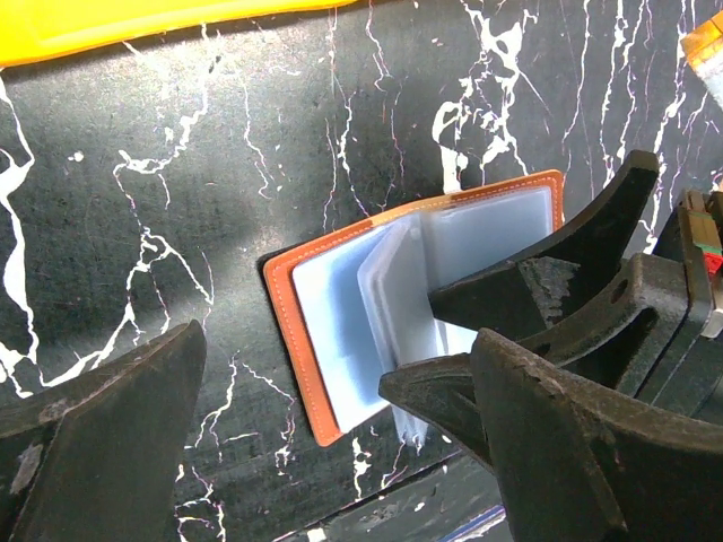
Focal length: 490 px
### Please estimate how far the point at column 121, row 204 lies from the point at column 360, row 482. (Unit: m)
That's roughly 0.200 m.

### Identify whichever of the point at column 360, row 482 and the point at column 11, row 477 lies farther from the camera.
The point at column 360, row 482 is further.

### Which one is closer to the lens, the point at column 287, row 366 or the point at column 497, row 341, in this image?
The nearer one is the point at column 497, row 341.

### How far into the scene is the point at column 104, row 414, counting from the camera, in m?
The point at column 104, row 414 sits about 0.085 m away.

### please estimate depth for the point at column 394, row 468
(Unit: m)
0.291 m from the camera.

